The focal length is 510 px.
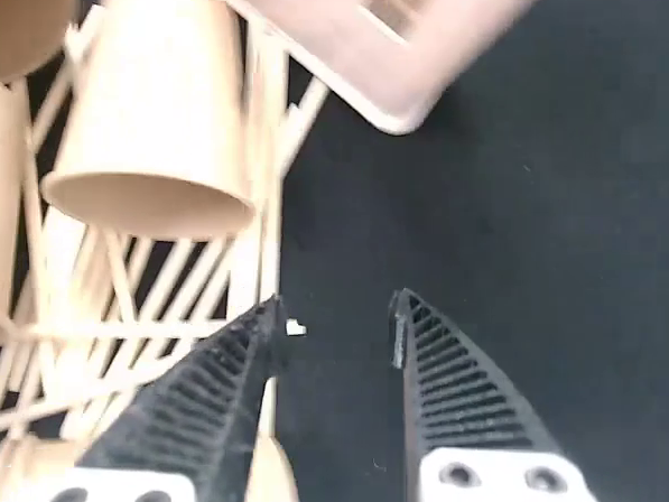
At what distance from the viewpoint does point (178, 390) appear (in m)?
0.099

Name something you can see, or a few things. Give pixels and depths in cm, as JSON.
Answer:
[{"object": "cup", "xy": [160, 130], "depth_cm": 16.4}]

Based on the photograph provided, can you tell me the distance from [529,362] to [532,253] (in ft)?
0.187

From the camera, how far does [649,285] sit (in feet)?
0.946

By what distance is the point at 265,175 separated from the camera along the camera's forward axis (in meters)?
0.245

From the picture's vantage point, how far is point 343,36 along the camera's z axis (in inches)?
8.98

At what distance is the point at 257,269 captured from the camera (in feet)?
0.784

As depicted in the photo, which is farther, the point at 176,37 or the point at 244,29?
the point at 244,29

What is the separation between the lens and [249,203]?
19.0cm

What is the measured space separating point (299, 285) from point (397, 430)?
0.276 feet

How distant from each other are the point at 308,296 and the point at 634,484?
0.660ft

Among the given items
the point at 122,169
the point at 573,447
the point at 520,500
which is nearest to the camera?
the point at 520,500

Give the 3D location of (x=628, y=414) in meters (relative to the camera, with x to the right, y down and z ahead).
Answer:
(0.157, 0.087, 0.276)

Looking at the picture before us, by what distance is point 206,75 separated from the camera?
18.4 centimetres

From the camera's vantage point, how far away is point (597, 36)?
0.990 feet

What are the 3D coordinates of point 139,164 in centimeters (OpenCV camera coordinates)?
(-6.0, -2.7, 15.6)

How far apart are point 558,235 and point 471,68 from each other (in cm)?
10.3

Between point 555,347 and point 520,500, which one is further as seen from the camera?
point 555,347
